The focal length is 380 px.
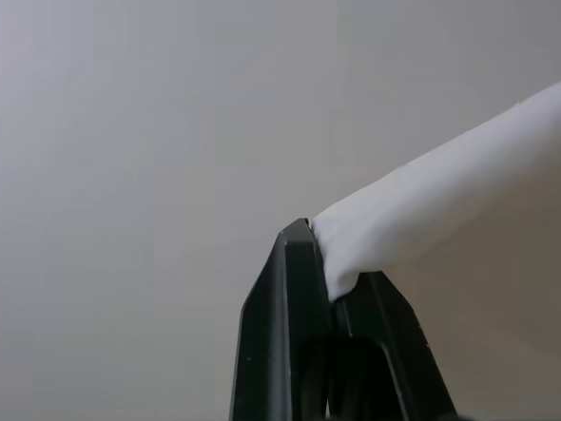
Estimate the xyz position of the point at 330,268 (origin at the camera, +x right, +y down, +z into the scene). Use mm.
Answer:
(9, 11, 69)

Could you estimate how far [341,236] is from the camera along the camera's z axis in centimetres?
7.5

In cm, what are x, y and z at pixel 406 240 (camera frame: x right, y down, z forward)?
(2.5, 0.6, 7.6)

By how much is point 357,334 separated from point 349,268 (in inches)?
0.50

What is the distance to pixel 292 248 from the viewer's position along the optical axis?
0.072 metres

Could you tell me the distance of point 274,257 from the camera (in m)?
0.073

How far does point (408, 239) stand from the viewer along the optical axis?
2.98 inches

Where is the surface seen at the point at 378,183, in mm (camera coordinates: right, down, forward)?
(21, -6, 81)

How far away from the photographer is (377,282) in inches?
2.69

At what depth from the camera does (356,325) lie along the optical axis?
6.2 centimetres

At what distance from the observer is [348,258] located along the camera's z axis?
0.071 meters

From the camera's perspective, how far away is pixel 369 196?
7.9cm

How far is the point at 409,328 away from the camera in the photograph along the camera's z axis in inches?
2.52
